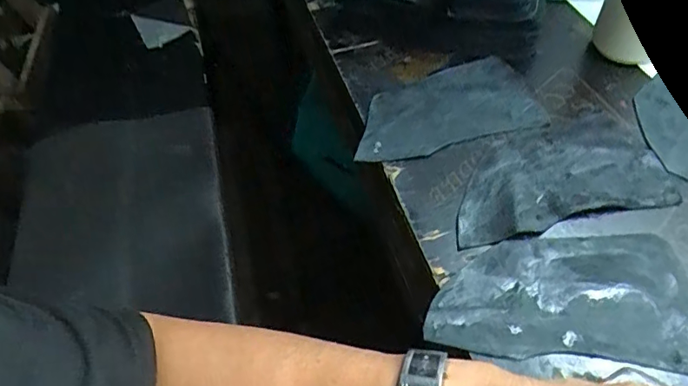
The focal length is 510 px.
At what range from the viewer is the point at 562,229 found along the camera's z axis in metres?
0.367

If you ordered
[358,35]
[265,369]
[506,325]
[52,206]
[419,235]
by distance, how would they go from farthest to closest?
1. [52,206]
2. [358,35]
3. [419,235]
4. [506,325]
5. [265,369]

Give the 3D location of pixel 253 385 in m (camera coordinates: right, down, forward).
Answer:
(-0.048, 0.102, 0.270)

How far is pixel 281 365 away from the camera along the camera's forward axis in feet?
0.906

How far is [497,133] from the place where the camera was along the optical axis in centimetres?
42.2

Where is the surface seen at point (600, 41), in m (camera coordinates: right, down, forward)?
(0.238, -0.141, 0.474)

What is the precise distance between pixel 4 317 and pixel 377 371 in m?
0.175

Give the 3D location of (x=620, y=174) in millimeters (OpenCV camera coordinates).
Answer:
(212, -14, 391)

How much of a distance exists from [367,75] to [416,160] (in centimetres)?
10.6

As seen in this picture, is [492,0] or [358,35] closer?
[492,0]

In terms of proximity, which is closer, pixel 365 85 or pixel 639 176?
pixel 639 176

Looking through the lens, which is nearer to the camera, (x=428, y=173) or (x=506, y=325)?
(x=506, y=325)

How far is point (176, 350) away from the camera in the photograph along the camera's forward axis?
0.947 feet

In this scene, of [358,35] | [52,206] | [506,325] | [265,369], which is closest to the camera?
[265,369]

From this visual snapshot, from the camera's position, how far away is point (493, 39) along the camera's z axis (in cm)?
46.0

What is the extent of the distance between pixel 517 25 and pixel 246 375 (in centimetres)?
36.9

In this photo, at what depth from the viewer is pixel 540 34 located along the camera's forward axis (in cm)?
46.7

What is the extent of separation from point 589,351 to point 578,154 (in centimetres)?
15.7

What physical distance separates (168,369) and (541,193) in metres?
0.282

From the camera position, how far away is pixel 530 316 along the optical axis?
33.3 centimetres

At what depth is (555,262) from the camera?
35.3cm

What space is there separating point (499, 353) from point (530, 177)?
0.141 meters

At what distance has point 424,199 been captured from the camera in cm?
39.1
